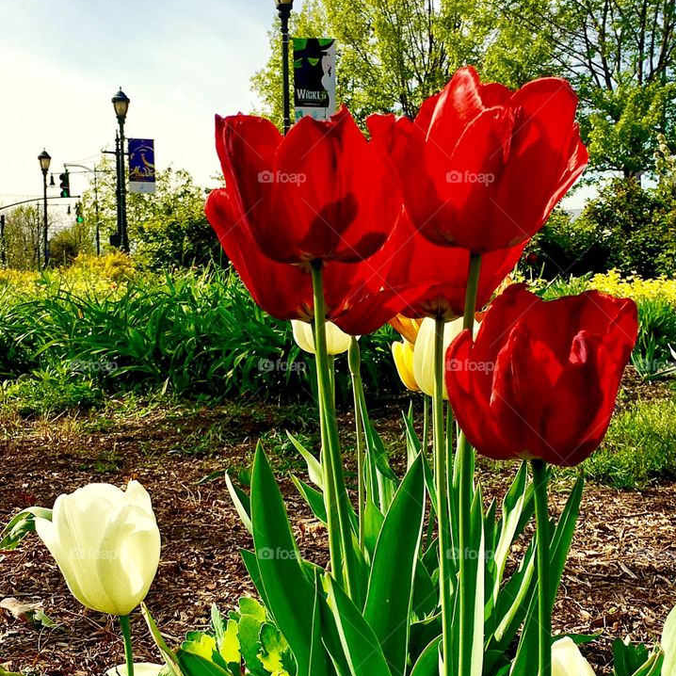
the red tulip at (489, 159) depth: 0.58 meters
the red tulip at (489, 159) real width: 0.09 meters
